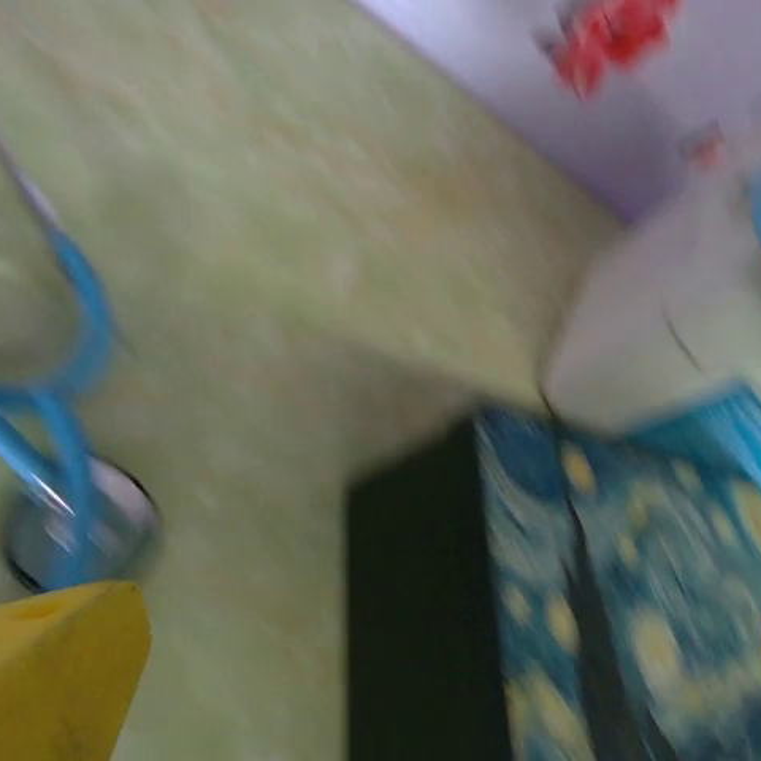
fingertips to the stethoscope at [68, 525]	150mm
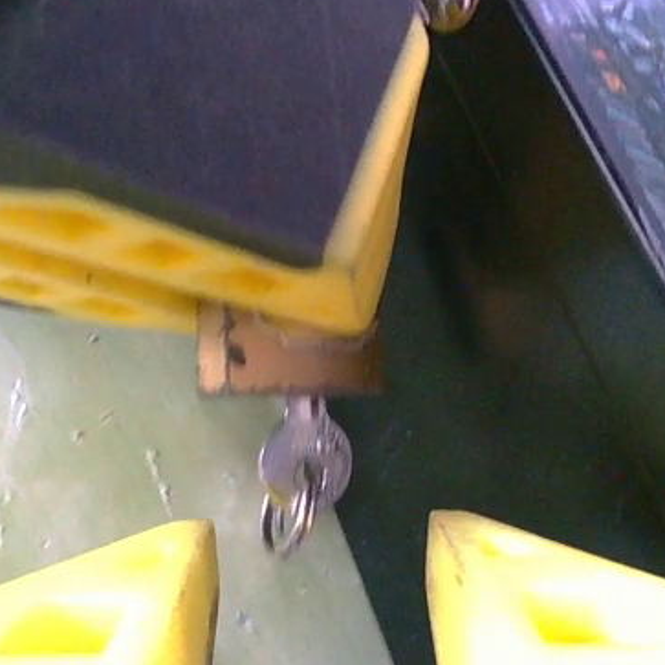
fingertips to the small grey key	52mm
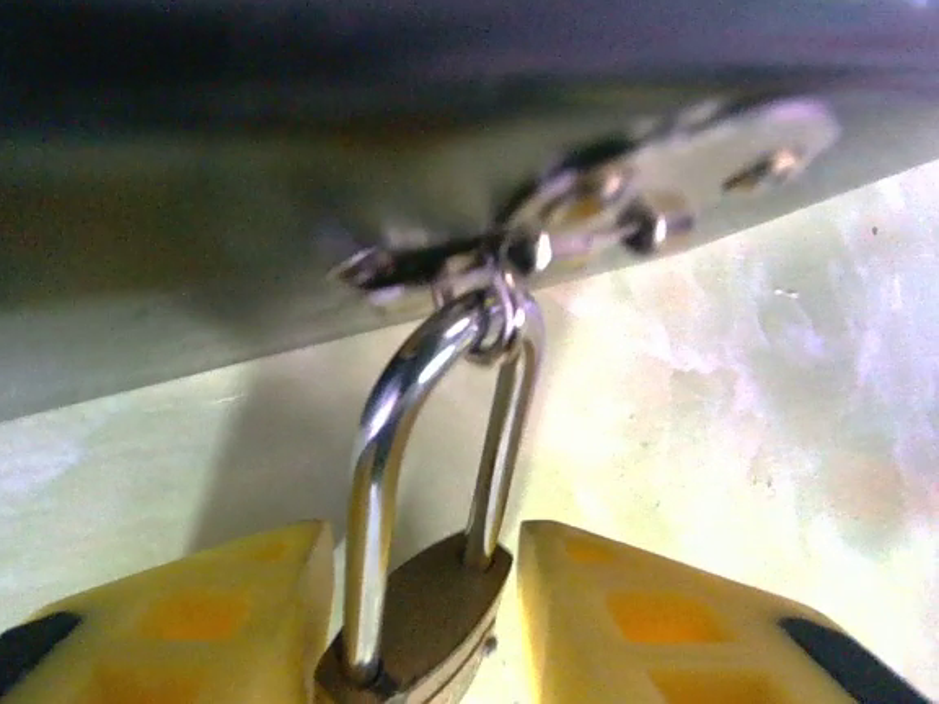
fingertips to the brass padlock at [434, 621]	18mm
